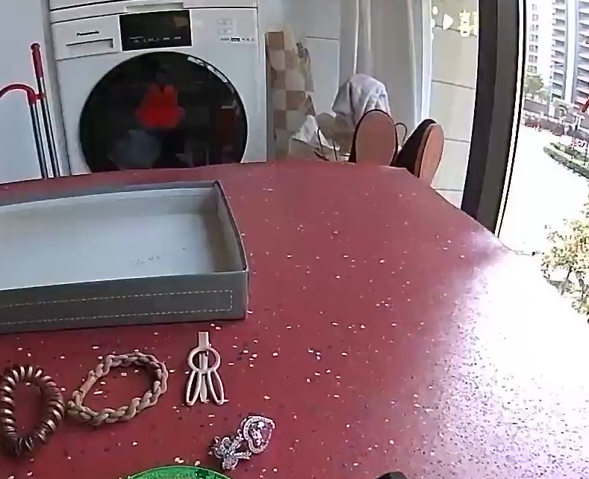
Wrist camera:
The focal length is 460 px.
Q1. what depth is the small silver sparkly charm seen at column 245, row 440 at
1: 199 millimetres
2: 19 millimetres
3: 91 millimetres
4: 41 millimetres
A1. 1: 199 millimetres

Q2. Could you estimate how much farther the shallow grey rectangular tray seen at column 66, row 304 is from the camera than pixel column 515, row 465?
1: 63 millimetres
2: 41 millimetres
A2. 1: 63 millimetres

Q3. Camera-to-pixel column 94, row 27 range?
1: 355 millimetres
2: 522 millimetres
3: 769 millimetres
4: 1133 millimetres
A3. 4: 1133 millimetres

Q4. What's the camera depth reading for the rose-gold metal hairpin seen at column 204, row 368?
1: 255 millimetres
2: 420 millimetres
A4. 1: 255 millimetres

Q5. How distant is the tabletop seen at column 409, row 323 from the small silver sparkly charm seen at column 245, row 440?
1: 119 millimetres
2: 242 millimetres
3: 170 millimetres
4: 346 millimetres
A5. 3: 170 millimetres

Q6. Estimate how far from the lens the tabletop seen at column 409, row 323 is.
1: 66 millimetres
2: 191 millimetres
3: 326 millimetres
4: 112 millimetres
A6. 3: 326 millimetres

